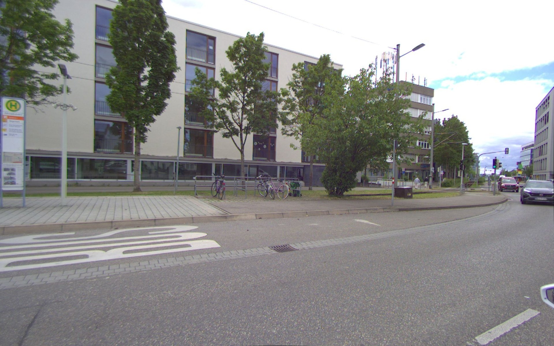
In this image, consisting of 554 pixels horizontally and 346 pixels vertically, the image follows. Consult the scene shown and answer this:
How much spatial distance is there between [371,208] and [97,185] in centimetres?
1757

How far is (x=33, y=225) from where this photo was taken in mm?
6363

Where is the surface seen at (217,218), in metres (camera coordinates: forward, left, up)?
(8.46, 1.82, -1.23)

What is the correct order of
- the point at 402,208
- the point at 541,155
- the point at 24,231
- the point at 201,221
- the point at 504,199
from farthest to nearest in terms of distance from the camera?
the point at 541,155 > the point at 504,199 > the point at 402,208 > the point at 201,221 > the point at 24,231

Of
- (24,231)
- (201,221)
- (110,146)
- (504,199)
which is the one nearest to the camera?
(24,231)

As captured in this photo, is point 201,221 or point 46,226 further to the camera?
point 201,221

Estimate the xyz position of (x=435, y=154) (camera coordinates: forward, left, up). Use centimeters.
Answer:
(5409, -2971, 369)

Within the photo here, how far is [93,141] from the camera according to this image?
23338mm

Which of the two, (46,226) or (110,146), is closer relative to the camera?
(46,226)

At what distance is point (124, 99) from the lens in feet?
53.8

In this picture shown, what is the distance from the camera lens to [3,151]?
26.9 ft

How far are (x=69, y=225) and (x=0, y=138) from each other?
4.02 m

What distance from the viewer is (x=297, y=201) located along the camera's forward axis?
1194cm

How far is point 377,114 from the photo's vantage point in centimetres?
1419

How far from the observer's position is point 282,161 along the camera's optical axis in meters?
27.9

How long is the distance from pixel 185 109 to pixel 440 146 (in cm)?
4577

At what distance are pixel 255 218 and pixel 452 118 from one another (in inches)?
2247

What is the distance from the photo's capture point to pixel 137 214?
772 centimetres

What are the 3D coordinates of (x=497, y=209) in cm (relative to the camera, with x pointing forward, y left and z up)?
(1414, -1084, -164)

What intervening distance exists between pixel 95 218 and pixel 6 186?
3624 millimetres

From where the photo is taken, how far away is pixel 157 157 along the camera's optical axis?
2231 centimetres

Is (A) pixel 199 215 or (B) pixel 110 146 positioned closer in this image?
(A) pixel 199 215

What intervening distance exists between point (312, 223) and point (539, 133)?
8984cm
